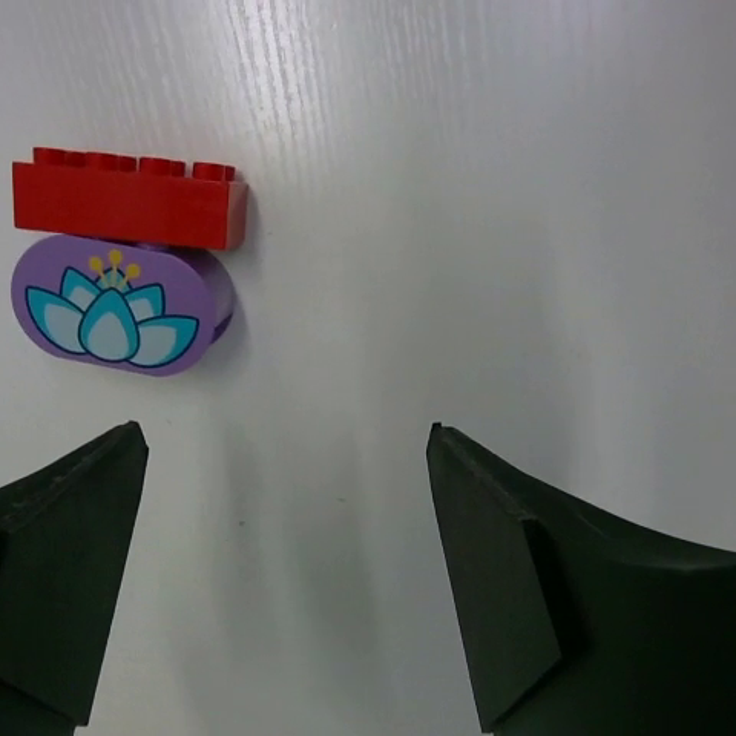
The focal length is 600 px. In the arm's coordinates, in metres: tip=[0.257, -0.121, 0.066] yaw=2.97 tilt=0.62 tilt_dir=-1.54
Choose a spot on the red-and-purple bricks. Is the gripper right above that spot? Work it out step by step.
Red-and-purple bricks: pixel (124, 261)
Where the gripper would land: (317, 373)
Offset right in the image ≈ -0.052 m
Offset up in the image ≈ 0.042 m
Image right, in the arm's axes = (cos(yaw), sin(yaw)) = (cos(2.97), sin(2.97)) = (-0.985, 0.171)
Image up, in the arm's axes = (-sin(yaw), cos(yaw)) = (-0.171, -0.985)
Move = offset right × image right + offset up × image up = -0.052 × (-0.985, 0.171) + 0.042 × (-0.171, -0.985) = (0.044, -0.050) m
Target = tip + move = (0.257, -0.121) + (0.044, -0.050) = (0.301, -0.171) m
Length of the move = √(0.044² + (-0.050)²) = 0.067 m
Lined up (within 0.02 m)? 0.067 ≥ 0.02, so no
